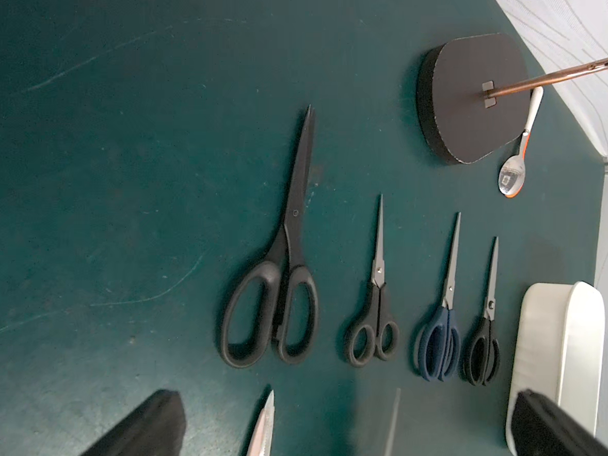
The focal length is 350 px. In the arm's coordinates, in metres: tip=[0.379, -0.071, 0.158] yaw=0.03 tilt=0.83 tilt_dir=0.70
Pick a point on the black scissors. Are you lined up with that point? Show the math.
Black scissors: at (267, 272)
Going straight down, the gripper lands at: (188, 308)
Gap right in the image ≈ 0.046 m
Gap up in the image ≈ 0.017 m
Image right, in the arm's axes = (cos(yaw), sin(yaw)) = (cos(0.03), sin(0.03)) = (1.000, 0.030)
Image up, in the arm's axes = (-sin(yaw), cos(yaw)) = (-0.030, 1.000)
Move = gap right · image right + gap up · image up = 0.046 · (1.000, 0.030) + 0.017 · (-0.030, 1.000) = (0.045, 0.018) m
New position = tip + move = (0.379, -0.071) + (0.045, 0.018) = (0.424, -0.053) m
Distance to move = √(0.045² + 0.018²) = 0.048 m
Lined up (within 0.02 m)? 0.048 ≥ 0.02, so no
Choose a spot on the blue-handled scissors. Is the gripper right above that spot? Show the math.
Blue-handled scissors: at (438, 341)
Going straight down, the gripper lands at: (188, 308)
Gap right in the image ≈ 0.240 m
Gap up in the image ≈ -0.068 m
Image right, in the arm's axes = (cos(yaw), sin(yaw)) = (cos(0.03), sin(0.03)) = (1.000, 0.030)
Image up, in the arm's axes = (-sin(yaw), cos(yaw)) = (-0.030, 1.000)
Move = gap right · image right + gap up · image up = 0.240 · (1.000, 0.030) + (-0.068) · (-0.030, 1.000) = (0.242, -0.061) m
New position = tip + move = (0.379, -0.071) + (0.242, -0.061) = (0.621, -0.132) m
Distance to move = √(0.242² + (-0.061)²) = 0.250 m
Lined up (within 0.02 m)? 0.250 ≥ 0.02, so no
